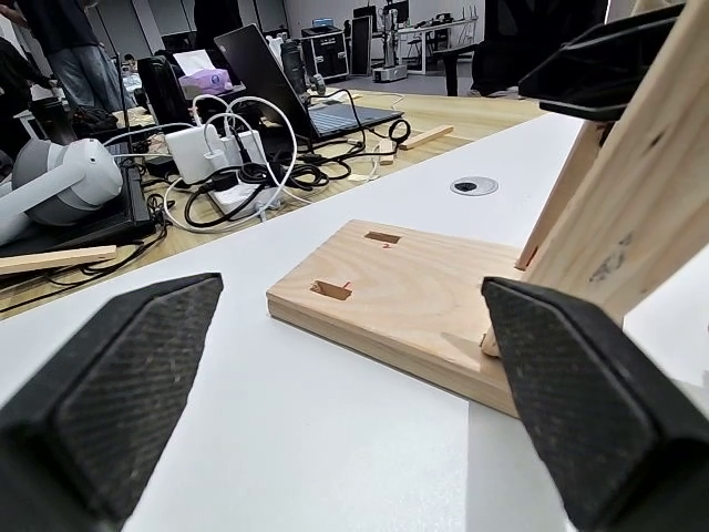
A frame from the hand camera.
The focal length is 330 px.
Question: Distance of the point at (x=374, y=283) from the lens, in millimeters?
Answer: around 260 mm

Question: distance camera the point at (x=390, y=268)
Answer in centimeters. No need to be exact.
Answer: around 27 cm

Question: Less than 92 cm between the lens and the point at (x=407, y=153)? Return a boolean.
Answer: true

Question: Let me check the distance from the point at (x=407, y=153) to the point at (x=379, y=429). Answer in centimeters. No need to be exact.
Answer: around 53 cm

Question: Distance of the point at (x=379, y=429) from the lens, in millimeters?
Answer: around 196 mm

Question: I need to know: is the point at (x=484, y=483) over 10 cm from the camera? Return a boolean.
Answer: true

